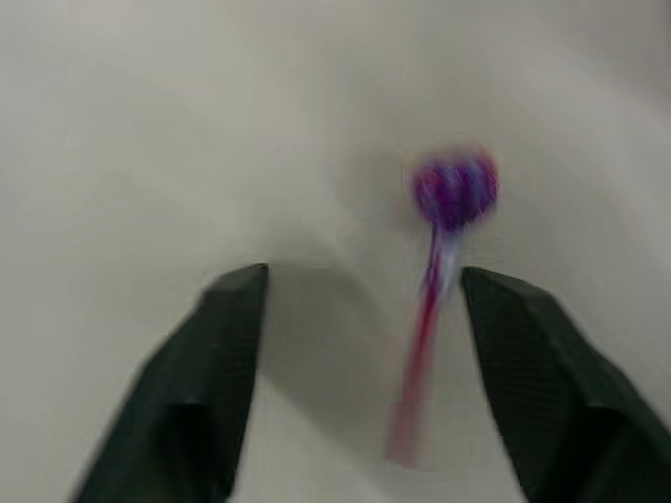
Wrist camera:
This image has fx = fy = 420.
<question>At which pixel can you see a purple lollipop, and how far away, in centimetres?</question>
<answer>(454, 193), 10.7 centimeters</answer>
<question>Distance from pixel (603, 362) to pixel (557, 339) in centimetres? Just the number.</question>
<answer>0.8</answer>
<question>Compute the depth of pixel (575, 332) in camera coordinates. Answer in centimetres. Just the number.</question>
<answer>7.1</answer>
